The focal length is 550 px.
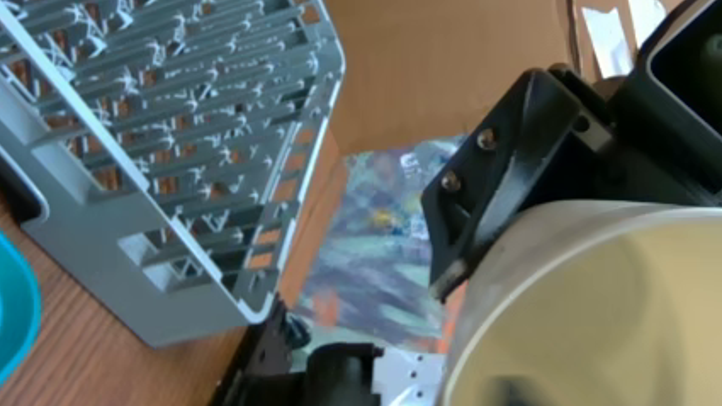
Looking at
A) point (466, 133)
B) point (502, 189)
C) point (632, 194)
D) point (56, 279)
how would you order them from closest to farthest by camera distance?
point (502, 189) → point (632, 194) → point (56, 279) → point (466, 133)

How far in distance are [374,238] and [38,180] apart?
76.2 centimetres

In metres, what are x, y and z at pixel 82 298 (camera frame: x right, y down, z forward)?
(-0.212, 0.073, 0.452)

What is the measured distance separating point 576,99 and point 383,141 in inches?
32.50

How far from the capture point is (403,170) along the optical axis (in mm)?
1012

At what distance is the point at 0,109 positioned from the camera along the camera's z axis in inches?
14.00

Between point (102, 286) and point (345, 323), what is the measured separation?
0.834 metres

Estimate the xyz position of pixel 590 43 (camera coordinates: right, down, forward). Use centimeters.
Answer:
(35.6, -24.9, 81.7)

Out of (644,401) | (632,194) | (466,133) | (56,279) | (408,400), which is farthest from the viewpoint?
(466,133)

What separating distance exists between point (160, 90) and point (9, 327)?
0.753 feet

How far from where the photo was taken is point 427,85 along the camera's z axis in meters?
0.918

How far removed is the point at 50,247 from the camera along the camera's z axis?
0.427 m

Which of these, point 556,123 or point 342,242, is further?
point 342,242

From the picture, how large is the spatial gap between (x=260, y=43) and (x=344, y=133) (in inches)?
12.86

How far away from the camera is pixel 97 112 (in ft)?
1.500

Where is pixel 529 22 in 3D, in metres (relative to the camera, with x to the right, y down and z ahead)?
(0.261, -0.279, 0.826)

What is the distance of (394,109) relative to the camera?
954mm

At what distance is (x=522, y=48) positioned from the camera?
0.849m

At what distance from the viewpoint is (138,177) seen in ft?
1.259

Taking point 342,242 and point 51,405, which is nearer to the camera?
point 51,405

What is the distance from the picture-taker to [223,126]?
57.2 cm

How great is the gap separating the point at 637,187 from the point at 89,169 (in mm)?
342

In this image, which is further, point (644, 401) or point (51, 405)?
point (51, 405)
